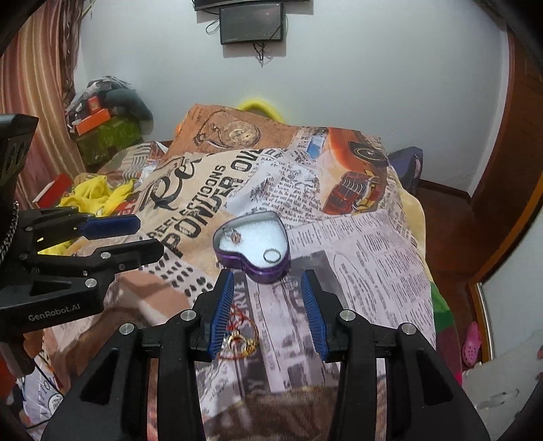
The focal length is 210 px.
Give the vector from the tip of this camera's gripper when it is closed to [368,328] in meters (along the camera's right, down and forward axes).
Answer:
(0.039, 0.004, -0.062)

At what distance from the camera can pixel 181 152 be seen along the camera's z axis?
57.8 centimetres

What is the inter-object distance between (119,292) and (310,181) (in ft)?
1.14

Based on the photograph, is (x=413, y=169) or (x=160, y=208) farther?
(x=413, y=169)

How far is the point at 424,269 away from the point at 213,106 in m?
0.79

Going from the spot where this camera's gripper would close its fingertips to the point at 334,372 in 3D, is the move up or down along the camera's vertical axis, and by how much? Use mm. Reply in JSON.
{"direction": "down", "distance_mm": 107}

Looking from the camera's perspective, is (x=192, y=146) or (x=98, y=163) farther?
(x=98, y=163)

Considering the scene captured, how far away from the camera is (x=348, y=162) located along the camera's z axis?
56.5 cm

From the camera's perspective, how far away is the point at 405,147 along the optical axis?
1264mm

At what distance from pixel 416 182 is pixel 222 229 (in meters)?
1.39

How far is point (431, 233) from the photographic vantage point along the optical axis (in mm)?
1102

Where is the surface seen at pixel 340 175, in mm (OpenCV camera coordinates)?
(183, -120, 478)

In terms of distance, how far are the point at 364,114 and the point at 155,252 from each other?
59.42 inches

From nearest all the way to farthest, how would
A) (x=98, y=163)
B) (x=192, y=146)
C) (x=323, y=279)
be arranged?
(x=323, y=279) → (x=192, y=146) → (x=98, y=163)

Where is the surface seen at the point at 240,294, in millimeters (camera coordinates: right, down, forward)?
(-30, 84, 241)

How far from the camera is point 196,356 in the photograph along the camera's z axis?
64 mm

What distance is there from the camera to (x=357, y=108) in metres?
1.16

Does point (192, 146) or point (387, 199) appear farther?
point (192, 146)

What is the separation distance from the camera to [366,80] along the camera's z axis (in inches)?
39.65

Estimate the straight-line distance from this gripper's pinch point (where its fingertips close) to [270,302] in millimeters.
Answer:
115

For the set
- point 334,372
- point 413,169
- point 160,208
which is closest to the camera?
point 334,372

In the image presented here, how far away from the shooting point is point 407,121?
1115 mm

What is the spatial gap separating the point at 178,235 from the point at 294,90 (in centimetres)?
130.7

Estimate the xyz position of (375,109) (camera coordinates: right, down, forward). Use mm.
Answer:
(760, -786, 1134)

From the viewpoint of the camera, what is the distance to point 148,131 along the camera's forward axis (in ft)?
4.94

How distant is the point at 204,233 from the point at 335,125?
1.35m

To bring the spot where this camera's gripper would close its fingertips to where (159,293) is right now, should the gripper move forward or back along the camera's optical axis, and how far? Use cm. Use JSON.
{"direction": "forward", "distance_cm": 8.0}
